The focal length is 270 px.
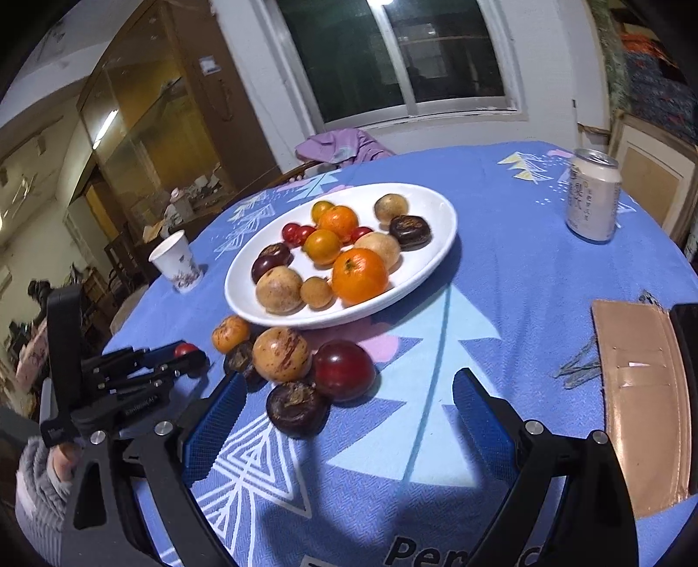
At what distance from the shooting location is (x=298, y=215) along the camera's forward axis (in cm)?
37.1

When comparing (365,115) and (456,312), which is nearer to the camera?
(456,312)

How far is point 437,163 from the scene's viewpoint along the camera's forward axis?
43.7 centimetres

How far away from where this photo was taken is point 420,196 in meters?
0.301

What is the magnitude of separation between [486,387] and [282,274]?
185 mm

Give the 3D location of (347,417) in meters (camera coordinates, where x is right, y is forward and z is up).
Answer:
(-0.002, 0.165, -0.079)

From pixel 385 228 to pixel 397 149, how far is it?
115.0 centimetres

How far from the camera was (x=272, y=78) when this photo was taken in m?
1.029

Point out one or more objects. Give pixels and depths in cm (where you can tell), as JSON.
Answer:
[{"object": "drink can", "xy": [593, 196]}, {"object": "tomato", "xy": [186, 349], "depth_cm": 22.3}, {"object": "plum", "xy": [345, 371], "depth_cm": 15.7}, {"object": "brown wallet", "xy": [646, 393]}]

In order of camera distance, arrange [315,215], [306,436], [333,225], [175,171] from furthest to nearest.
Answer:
[175,171] → [315,215] → [333,225] → [306,436]

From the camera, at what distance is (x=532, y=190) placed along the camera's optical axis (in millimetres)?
295

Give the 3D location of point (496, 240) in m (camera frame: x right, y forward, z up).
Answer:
(0.151, 0.246, 0.059)

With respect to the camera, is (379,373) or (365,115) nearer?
(379,373)

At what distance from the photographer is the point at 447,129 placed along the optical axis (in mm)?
1064

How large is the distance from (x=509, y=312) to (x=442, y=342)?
60mm

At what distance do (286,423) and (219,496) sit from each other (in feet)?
0.282

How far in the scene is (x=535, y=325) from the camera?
6.43 inches

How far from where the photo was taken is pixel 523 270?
0.673 ft
